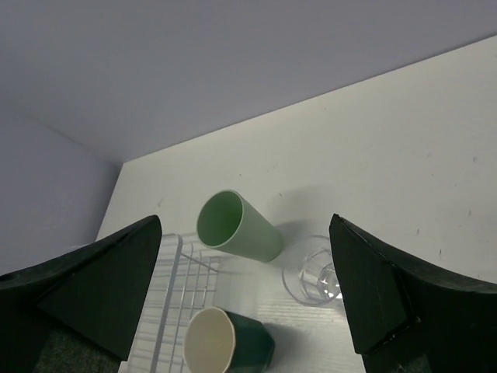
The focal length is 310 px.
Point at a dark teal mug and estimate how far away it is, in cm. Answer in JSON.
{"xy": [225, 341], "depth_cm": 37.7}
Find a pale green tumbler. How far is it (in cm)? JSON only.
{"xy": [223, 225], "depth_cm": 48.3}
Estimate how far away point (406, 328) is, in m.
0.071
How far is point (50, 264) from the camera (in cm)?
8.7
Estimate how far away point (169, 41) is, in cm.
54.1
